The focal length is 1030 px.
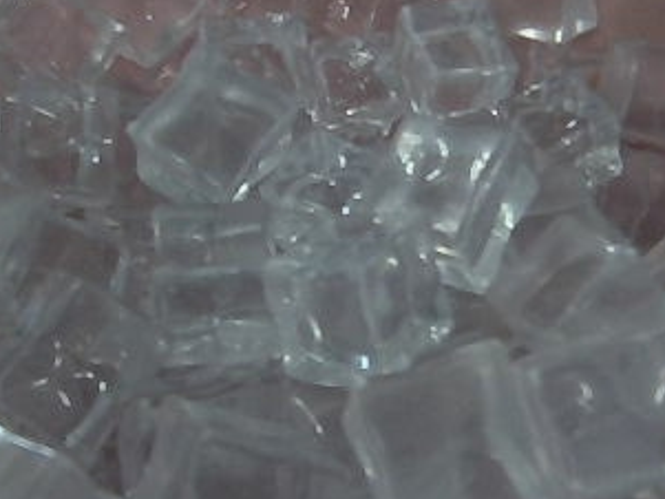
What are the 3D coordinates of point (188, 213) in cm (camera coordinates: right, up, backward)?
(-2.6, 0.7, -18.8)

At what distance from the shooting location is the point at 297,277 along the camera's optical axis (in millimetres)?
167

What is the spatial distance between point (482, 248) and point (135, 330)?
61mm

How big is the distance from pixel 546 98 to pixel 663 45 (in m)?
0.025

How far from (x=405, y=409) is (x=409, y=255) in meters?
0.033

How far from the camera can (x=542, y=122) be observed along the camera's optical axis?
0.658 feet

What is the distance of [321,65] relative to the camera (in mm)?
218

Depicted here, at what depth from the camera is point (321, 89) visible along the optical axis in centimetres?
21.5

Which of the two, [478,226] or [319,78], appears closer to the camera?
[478,226]

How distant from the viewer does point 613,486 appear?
13.6 cm

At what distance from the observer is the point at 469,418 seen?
0.143 meters

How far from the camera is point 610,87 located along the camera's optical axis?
0.204m

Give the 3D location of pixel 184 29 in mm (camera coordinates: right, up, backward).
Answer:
(-33, 49, -228)

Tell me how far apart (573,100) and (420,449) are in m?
0.090

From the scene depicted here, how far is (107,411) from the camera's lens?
169 mm

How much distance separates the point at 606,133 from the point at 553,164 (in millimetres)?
13

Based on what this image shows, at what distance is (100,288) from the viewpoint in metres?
0.176

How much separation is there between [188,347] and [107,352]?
14mm

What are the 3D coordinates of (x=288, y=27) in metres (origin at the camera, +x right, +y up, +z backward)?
(-0.010, 0.048, -0.222)

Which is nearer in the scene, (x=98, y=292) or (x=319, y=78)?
(x=98, y=292)
